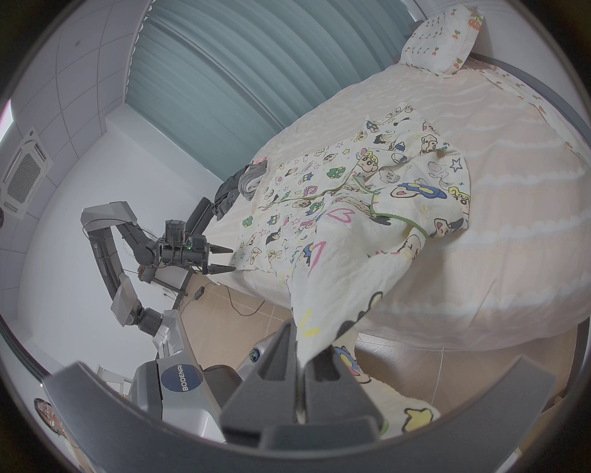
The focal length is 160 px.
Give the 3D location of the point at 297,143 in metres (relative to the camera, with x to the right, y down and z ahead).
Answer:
(0.014, -0.485, 0.755)

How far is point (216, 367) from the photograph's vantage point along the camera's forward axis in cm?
29.6

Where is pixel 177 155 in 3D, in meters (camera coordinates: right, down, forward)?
(-1.965, -1.350, 2.095)

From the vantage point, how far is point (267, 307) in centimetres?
92.0

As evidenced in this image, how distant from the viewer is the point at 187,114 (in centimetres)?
156.3

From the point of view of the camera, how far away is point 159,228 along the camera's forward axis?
2046 millimetres

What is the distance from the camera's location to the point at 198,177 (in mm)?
2381

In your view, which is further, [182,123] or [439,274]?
[182,123]

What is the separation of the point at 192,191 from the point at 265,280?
274.3 cm

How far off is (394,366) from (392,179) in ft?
1.779

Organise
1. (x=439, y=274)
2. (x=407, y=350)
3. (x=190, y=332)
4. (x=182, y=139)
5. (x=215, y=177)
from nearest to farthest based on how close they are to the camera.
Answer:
(x=439, y=274) < (x=407, y=350) < (x=190, y=332) < (x=182, y=139) < (x=215, y=177)

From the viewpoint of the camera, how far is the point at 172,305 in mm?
2091

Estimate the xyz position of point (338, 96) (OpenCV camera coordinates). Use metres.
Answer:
(0.308, -0.993, 0.882)

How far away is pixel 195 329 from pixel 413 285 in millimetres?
1906

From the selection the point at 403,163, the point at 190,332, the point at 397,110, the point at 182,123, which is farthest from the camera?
the point at 182,123

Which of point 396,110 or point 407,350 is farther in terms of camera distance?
point 407,350

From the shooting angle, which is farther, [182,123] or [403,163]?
[182,123]

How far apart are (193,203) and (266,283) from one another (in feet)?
8.854

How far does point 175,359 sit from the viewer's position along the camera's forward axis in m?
0.225

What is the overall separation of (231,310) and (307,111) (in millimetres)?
1995

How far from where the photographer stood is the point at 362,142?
1.140 feet

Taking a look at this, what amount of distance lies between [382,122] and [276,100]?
1551 mm

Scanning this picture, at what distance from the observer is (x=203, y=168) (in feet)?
7.931
